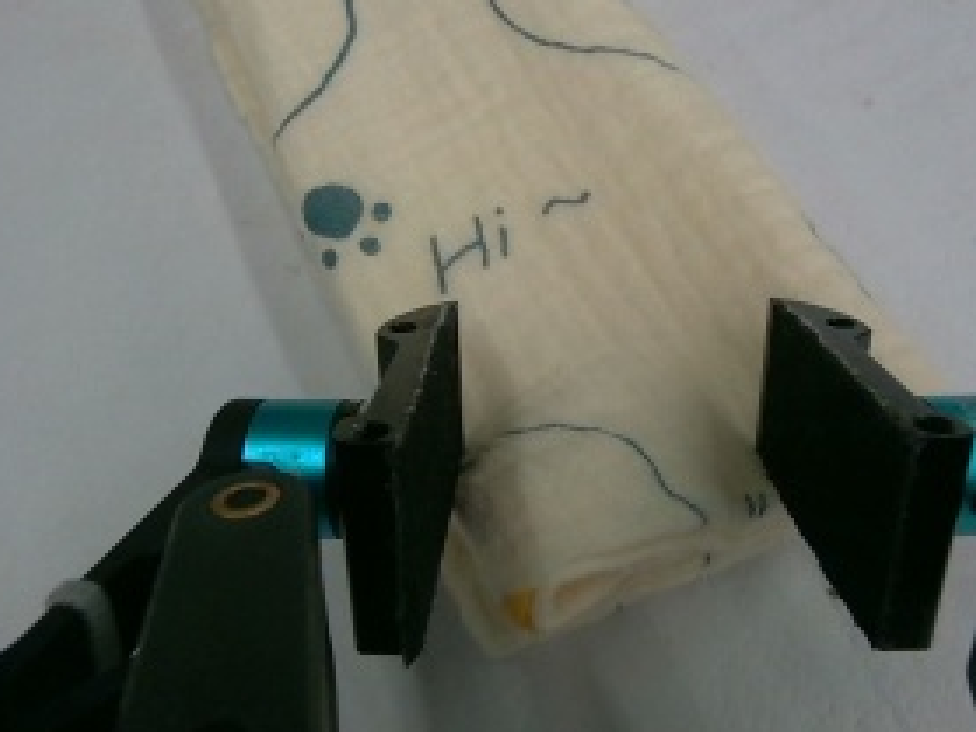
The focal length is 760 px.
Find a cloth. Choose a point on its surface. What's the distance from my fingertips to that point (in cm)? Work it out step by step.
Where the fingertips would meet: at (594, 379), depth ≈ 11.2 cm
Cloth: at (522, 176), depth ≈ 13.3 cm
Forward = object depth - fingertip depth = 13.3 - 11.2 = 2.1 cm
Right of the fingertips ≈ -1.1 cm
Down from the fingertips ≈ -3.4 cm
Straight-line distance = sqrt(forward^2 + right^2 + down^2) = sqrt(2.1^2 + (-1.1)^2 + (-3.4)^2) = 4.1 cm
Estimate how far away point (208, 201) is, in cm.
14.2
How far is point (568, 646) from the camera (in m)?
0.104
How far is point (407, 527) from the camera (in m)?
0.070
